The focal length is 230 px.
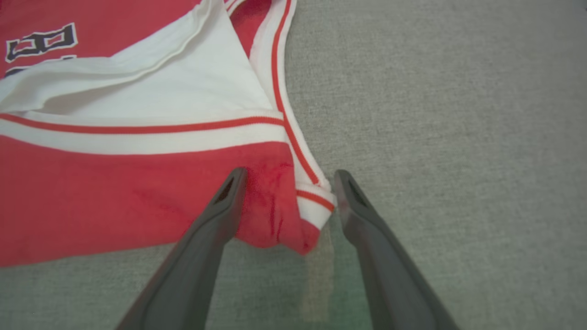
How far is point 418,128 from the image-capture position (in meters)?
0.124

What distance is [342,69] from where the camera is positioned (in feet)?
0.450

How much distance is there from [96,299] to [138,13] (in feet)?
0.576

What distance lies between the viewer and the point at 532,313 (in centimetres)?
9.7

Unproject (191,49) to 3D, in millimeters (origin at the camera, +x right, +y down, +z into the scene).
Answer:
(-61, -68, 133)

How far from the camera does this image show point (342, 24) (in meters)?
0.151

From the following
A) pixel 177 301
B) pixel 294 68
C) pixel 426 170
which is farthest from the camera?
pixel 294 68

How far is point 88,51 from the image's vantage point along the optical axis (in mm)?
138

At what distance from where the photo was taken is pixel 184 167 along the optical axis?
11.2 centimetres

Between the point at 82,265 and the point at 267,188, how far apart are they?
0.095 meters

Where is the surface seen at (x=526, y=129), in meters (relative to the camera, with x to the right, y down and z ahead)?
(0.137, -0.019, 0.126)

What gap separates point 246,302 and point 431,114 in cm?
13.7

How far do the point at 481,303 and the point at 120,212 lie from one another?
17.6cm

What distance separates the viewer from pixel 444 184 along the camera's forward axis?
11.5 cm

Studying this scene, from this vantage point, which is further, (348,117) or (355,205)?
(348,117)

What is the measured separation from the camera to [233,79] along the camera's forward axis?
0.415 ft

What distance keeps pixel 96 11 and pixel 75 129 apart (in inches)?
3.89

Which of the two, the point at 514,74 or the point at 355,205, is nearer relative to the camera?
the point at 355,205

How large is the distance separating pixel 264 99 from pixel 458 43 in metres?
0.137

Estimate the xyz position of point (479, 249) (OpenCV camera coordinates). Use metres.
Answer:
(0.090, 0.042, 0.105)

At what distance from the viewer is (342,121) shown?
0.410ft

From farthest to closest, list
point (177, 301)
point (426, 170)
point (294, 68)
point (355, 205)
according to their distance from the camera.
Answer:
point (294, 68), point (426, 170), point (355, 205), point (177, 301)
